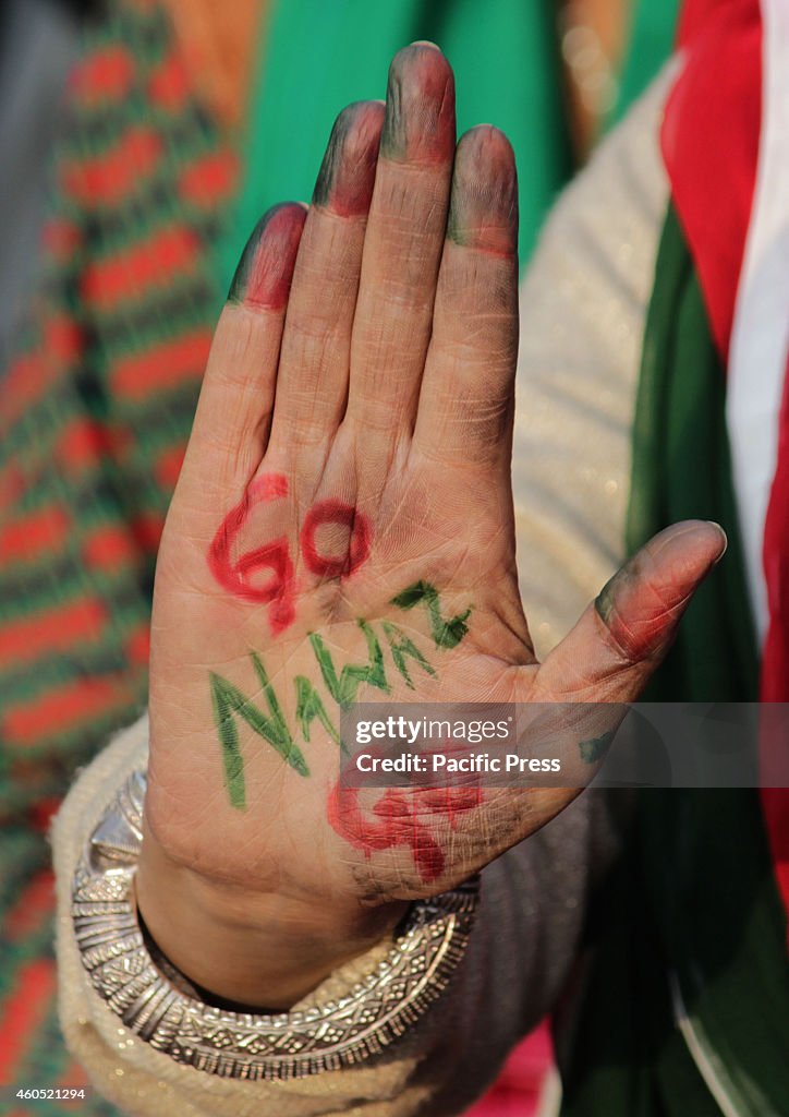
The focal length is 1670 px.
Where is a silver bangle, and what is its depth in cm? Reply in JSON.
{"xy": [245, 1030], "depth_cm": 30.4}
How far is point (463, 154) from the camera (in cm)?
27.9
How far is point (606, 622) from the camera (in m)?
0.270
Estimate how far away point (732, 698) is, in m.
0.347
